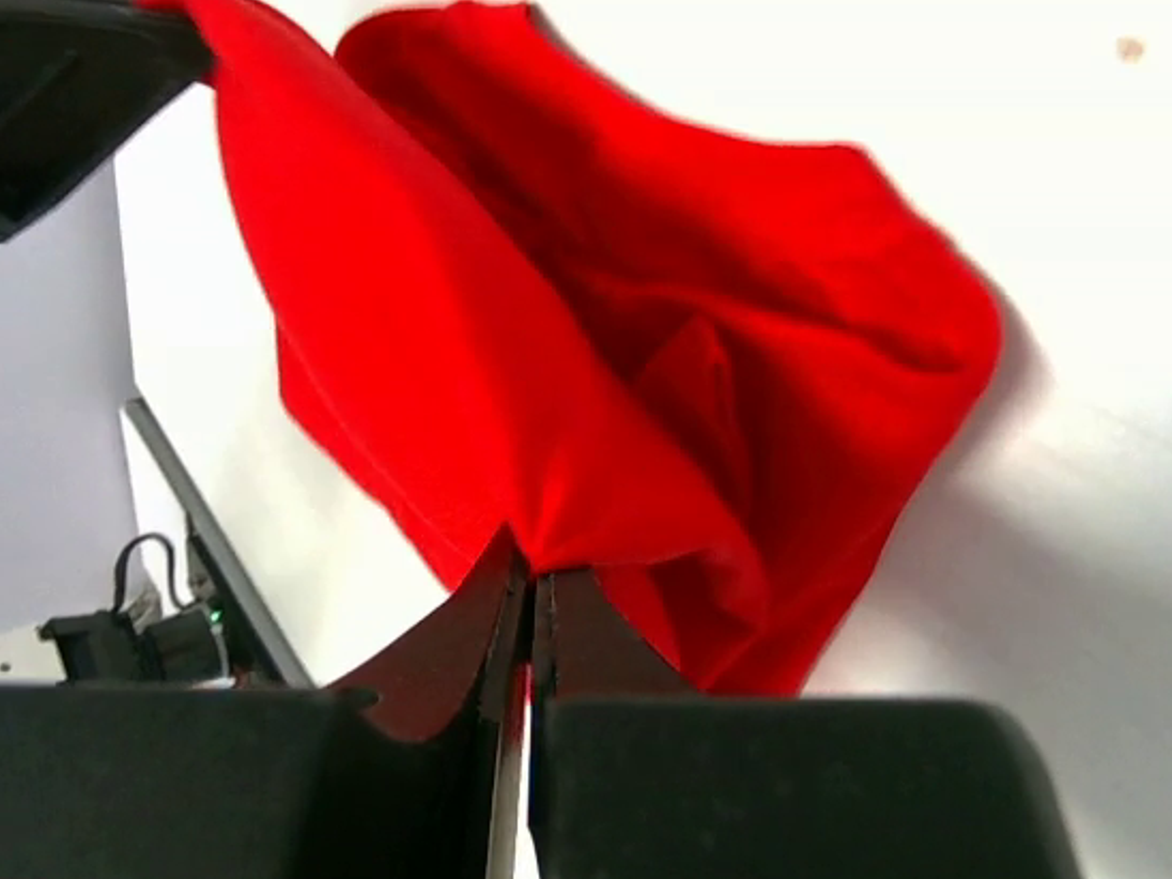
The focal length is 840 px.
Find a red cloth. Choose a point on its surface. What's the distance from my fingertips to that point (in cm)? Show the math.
Where the fingertips would meet: at (542, 538), depth ~ 14.9 cm
Red cloth: at (679, 351), depth ~ 21.2 cm
Ahead = object depth - fingertip depth = 21.2 - 14.9 = 6.3 cm
Right of the fingertips ~ 3.2 cm
Down from the fingertips ~ -4.0 cm
Straight-line distance = sqrt(ahead**2 + right**2 + down**2) = sqrt(6.3**2 + 3.2**2 + (-4.0)**2) = 8.1 cm
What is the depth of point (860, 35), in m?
0.176
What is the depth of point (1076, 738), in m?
0.173
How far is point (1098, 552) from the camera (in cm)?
16.2
